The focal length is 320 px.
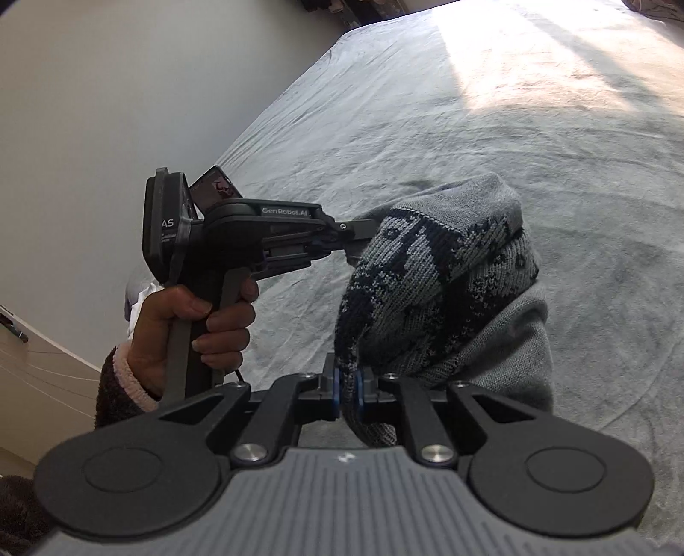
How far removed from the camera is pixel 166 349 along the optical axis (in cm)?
21.3

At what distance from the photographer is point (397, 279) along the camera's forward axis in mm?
126

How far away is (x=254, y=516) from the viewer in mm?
39

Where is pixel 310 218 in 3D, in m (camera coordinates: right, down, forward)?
(-0.024, -0.047, 0.227)

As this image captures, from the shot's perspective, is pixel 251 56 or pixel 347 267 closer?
pixel 347 267

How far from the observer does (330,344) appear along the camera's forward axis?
318 mm

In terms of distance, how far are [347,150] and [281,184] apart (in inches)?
6.28

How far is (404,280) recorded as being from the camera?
0.414 ft

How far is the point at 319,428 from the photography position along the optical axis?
0.875 feet

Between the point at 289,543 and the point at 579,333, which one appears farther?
the point at 579,333

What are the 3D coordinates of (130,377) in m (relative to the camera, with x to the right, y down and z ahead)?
(-0.172, 0.075, 0.207)

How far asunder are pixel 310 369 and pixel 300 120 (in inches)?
29.50

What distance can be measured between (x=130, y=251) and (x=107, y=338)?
436mm

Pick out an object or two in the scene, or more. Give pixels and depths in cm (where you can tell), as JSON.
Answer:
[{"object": "dark patterned band", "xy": [449, 278]}, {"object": "pale wall", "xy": [107, 107], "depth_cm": 106.0}]

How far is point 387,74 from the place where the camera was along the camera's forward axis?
685 mm

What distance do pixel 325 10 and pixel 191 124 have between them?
1.533 metres

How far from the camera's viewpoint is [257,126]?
42.49 inches
